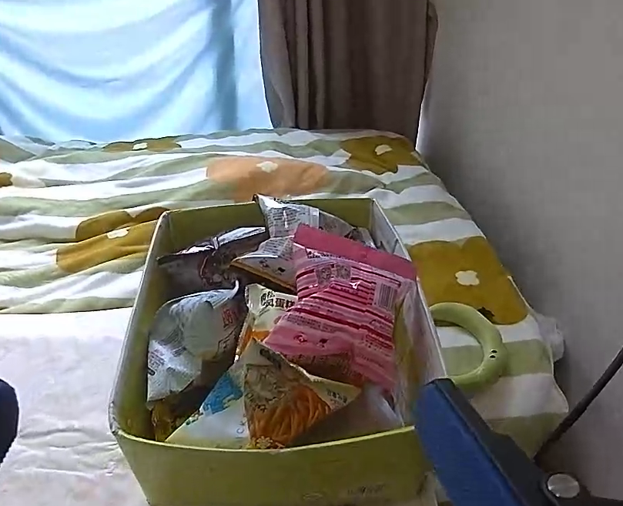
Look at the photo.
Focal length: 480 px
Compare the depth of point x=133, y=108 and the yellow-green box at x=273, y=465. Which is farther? point x=133, y=108
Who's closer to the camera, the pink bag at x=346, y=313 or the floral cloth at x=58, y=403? pink bag
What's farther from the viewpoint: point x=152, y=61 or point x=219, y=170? point x=152, y=61
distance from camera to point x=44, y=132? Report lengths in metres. 1.53
